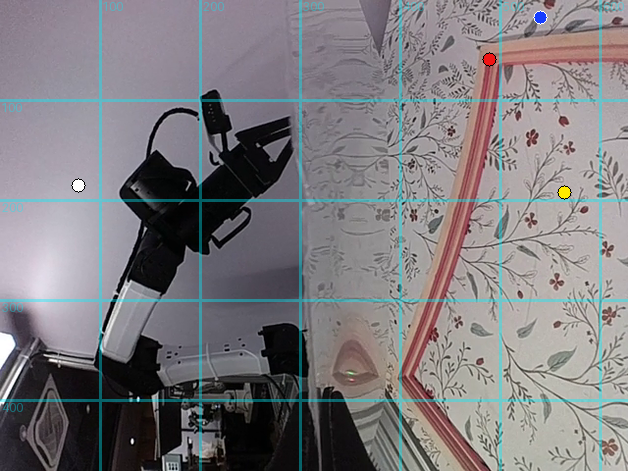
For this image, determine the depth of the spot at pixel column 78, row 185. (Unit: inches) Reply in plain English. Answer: From the lens, the spot at pixel column 78, row 185 is about 21.8 inches away.
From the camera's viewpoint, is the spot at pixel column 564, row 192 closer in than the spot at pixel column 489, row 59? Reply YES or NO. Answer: YES.
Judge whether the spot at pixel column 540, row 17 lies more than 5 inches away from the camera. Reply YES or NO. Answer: YES.
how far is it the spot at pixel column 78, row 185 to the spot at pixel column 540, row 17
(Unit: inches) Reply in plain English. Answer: A string stretched from the spot at pixel column 78, row 185 to the spot at pixel column 540, row 17 would measure 30.8 inches.
